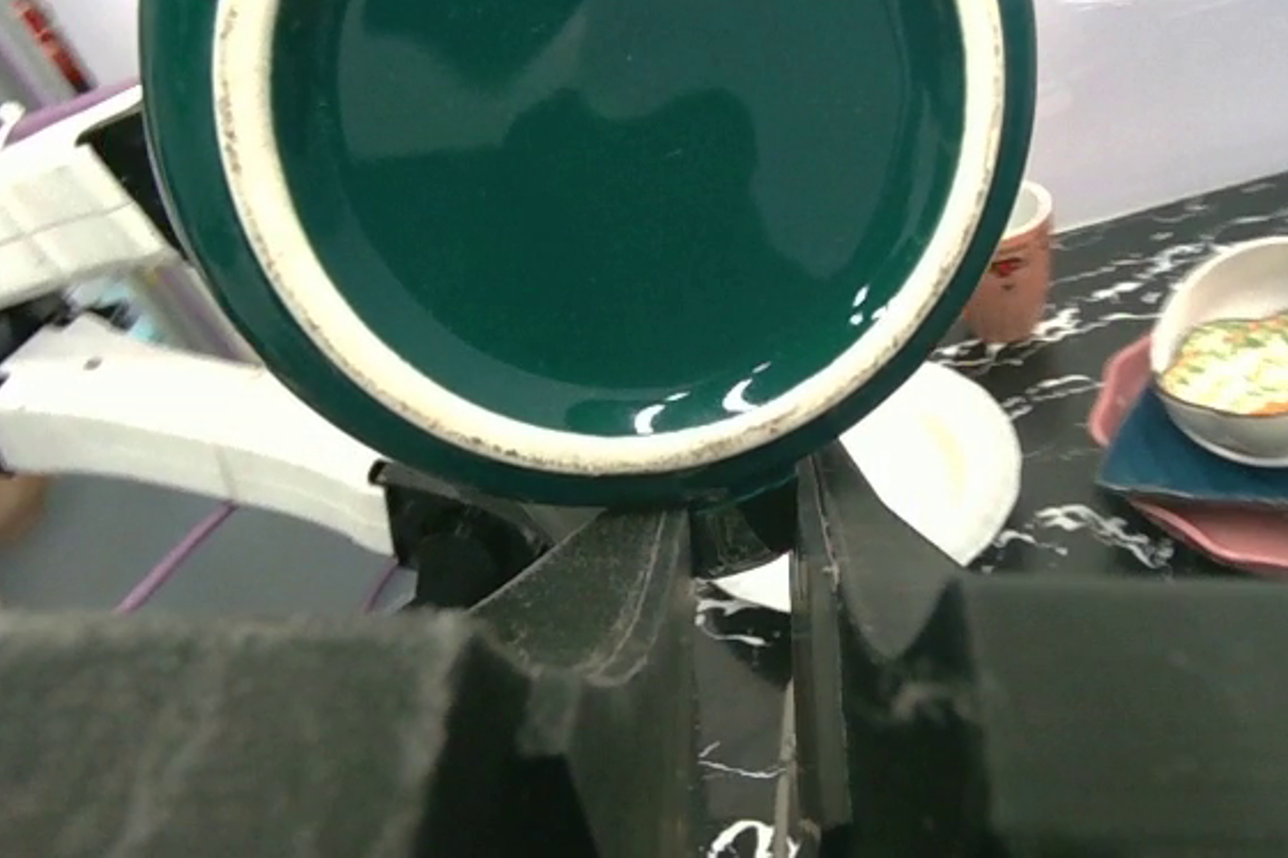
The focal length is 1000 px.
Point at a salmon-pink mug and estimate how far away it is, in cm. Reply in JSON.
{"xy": [1008, 304], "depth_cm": 60.7}
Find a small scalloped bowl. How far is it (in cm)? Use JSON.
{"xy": [1273, 277], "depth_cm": 49.6}
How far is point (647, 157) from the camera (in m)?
0.105
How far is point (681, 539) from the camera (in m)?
0.098
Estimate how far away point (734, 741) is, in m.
0.457
